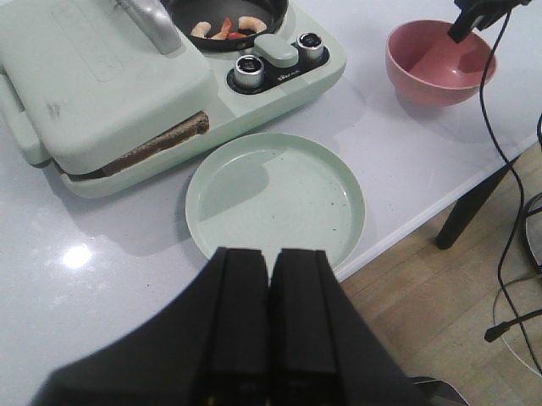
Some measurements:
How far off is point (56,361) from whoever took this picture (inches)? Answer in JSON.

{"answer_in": 14.0}

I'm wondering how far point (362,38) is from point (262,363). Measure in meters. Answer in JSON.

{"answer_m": 0.614}

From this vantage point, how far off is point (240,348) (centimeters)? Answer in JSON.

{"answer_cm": 7.6}

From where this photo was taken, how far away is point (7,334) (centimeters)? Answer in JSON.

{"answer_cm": 36.5}

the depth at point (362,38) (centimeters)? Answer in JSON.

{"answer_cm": 61.8}

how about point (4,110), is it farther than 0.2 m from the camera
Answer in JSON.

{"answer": true}

